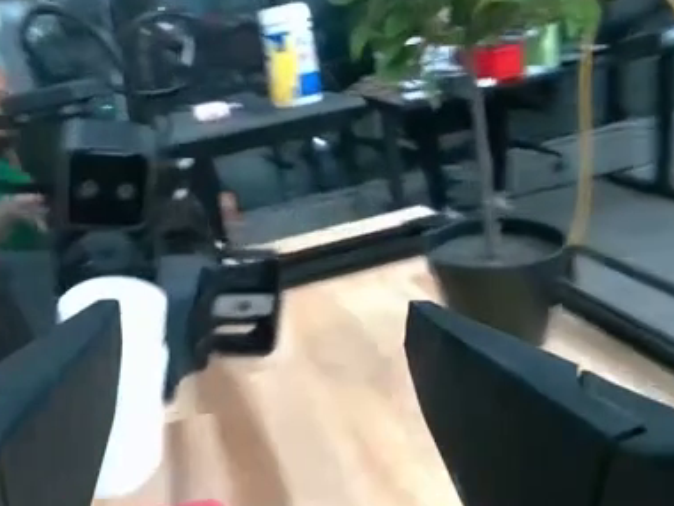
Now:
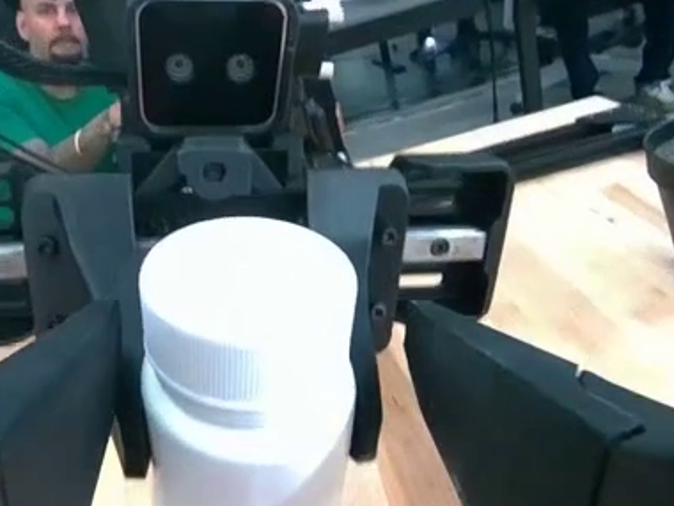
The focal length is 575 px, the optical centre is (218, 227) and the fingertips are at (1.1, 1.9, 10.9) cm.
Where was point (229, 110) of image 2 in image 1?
[117, 216]
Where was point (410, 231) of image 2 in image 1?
[224, 296]
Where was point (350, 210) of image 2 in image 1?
[183, 281]
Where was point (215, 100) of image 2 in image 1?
[109, 209]
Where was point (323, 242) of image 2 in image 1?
[160, 299]
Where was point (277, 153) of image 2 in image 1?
[146, 243]
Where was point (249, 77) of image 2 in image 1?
[130, 197]
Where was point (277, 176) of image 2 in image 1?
[146, 257]
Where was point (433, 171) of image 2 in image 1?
[244, 259]
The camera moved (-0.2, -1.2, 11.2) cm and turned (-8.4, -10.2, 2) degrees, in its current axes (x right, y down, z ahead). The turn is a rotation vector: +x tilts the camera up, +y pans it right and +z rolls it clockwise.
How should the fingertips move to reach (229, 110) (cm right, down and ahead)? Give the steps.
In image 1: (117, 216)
Lens distortion: small, but the parallax is too slight for a reliable depth
Estimated depth: about 18.3 cm
Right of the camera = (x - centre x) * depth / focal length = (229 - 218) * 18.3 / 575 = 0.4 cm
Down from the camera = (y - centre y) * depth / focal length = (110 - 227) * 18.3 / 575 = -3.7 cm
From the fingertips = (right, down, depth) - fingertips = (0.4, -3.7, 18.3) - (1.1, 1.9, 10.9) = (-0.7, -5.6, 7.4) cm
Between the fingers? no
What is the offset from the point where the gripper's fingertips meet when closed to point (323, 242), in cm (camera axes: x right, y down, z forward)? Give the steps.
In image 1: (160, 299)
Lens distortion: small
Corrected for the turn = (160, 299) rotated by (8.4, 10.2, -2) degrees = (264, 214)
Shift in x = 264 - 323 = -59 px
Pixels from centre = 264 - 218 = 46 px
Depth = (focal length * move right - pixels from centre * move ahead) / shift = (575 * (-0.2) - 46 * 11.2) / (-59) = (-115 - 515.2) / (-59) = -630.2 / (-59) = 10.7 cm
Right of the camera = (x - centre x) * depth / focal length = (323 - 218) * 10.7 / 575 = 2.0 cm
Down from the camera = (y - centre y) * depth / focal length = (242 - 227) * 10.7 / 575 = 0.3 cm
From the fingertips = (right, down, depth) - fingertips = (2.0, 0.3, 10.7) - (1.1, 1.9, 10.9) = (0.9, -1.6, -0.2) cm
Between the fingers? maybe
